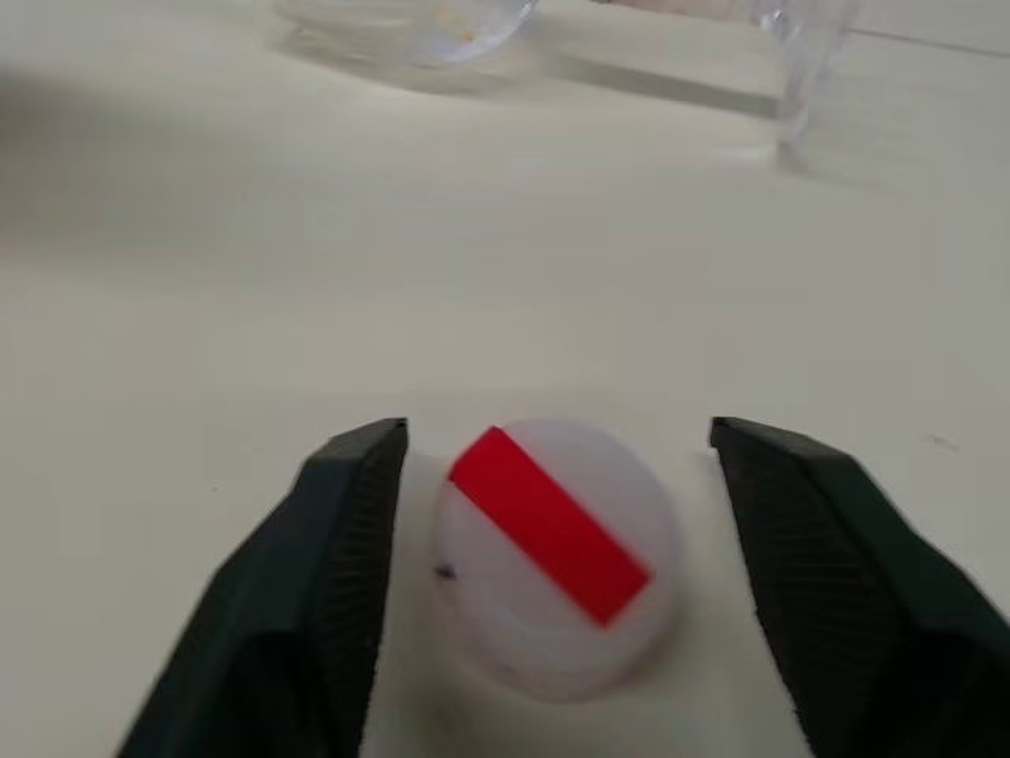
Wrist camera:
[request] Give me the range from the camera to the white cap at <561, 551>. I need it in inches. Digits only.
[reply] 3.3
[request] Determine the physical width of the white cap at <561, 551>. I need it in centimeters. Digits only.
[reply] 3.5
